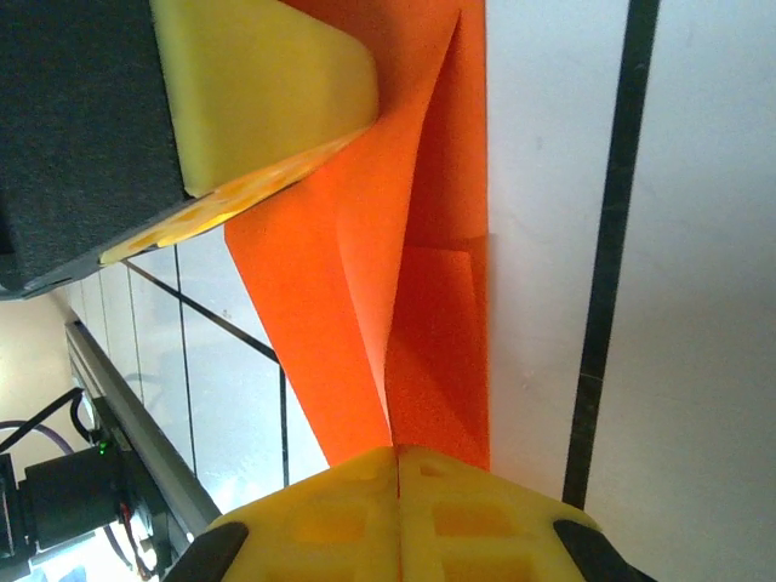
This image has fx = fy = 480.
1. How far is the orange paper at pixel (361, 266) from where the picture was taken, in cm?
10.4
2. Need the vertical delta between the gripper's pointing axis and the orange paper in tool coordinates. Measure in cm.
up by 3.2
3. how far sideways is the orange paper from the tool tip
Measure in cm.
left by 0.8
